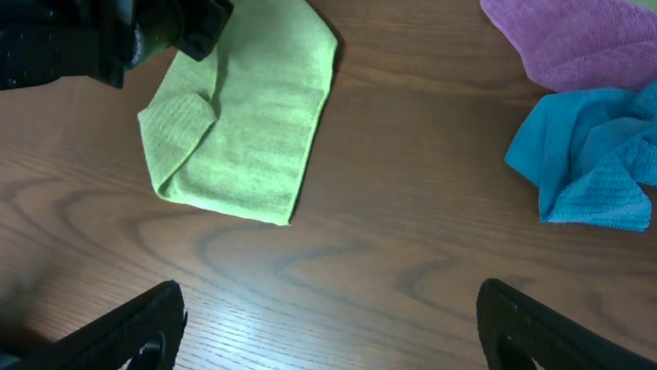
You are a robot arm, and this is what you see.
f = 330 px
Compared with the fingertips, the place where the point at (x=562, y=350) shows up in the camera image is lower.
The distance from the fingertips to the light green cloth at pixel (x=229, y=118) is 36.1 centimetres.
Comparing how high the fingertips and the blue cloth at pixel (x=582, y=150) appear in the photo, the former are lower.
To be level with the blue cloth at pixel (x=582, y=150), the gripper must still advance 20.6 centimetres.
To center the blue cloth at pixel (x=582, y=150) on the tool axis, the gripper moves 22.5 centimetres to the right and 2.3 centimetres down.
